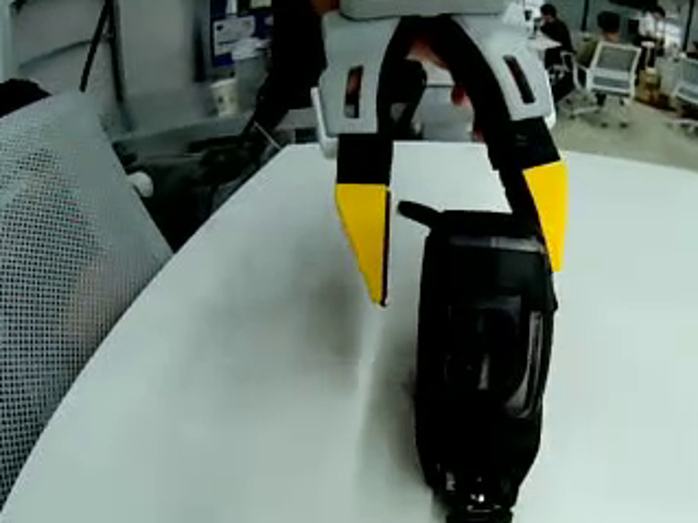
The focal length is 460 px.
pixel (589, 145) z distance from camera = 318.2 cm
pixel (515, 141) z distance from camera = 18.0 cm
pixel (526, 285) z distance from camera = 13.9 cm
